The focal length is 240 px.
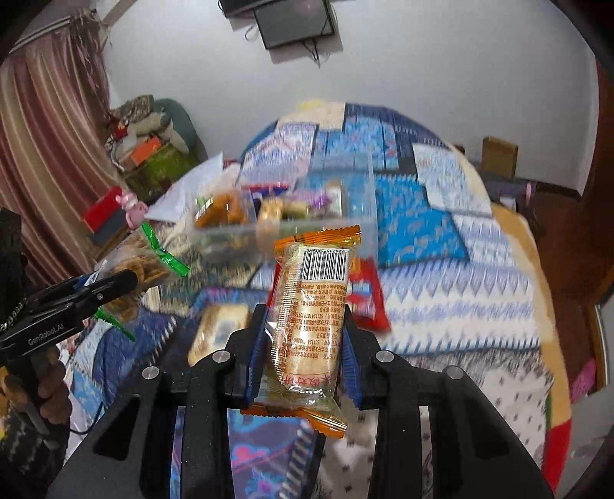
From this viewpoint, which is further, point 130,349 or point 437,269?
point 130,349

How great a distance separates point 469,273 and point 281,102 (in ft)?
4.689

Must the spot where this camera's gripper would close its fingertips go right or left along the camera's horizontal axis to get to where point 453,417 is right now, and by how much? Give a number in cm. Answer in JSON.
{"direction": "right", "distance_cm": 4.3}

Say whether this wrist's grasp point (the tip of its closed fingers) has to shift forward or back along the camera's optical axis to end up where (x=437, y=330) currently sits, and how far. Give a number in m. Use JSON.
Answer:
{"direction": "forward", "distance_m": 0.057}

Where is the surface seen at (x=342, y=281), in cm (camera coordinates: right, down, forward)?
(2.0, 1.3, 11.0)

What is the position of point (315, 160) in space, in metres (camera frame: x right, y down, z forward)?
(0.034, -0.210, 0.500)

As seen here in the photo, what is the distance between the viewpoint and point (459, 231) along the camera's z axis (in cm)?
26.5

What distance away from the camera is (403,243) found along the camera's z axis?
273mm

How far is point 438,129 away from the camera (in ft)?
3.533

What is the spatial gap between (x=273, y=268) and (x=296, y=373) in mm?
217

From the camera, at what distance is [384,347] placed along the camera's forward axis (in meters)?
0.190

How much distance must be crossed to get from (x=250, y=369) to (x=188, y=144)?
1.771 meters

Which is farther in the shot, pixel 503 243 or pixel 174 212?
pixel 174 212

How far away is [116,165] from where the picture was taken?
4.311 ft

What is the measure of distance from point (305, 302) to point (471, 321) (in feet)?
0.600

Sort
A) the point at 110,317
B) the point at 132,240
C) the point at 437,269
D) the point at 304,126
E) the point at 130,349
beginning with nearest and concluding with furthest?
the point at 110,317 < the point at 132,240 < the point at 437,269 < the point at 130,349 < the point at 304,126

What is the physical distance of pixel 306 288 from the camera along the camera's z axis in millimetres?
111

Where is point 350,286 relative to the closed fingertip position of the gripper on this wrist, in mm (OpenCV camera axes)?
(47, -6, 96)

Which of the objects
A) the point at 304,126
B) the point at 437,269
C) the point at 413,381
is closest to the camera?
the point at 413,381

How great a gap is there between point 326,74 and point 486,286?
1340 mm

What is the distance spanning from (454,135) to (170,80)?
6.383ft

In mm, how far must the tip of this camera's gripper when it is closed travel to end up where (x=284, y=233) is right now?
143

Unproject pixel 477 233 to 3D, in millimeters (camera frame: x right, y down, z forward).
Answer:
(241, -29, 256)

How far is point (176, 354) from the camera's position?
23.6cm

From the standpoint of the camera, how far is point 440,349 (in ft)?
0.560

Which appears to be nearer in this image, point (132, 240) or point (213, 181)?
point (132, 240)

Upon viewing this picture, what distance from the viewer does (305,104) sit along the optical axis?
121.7 cm
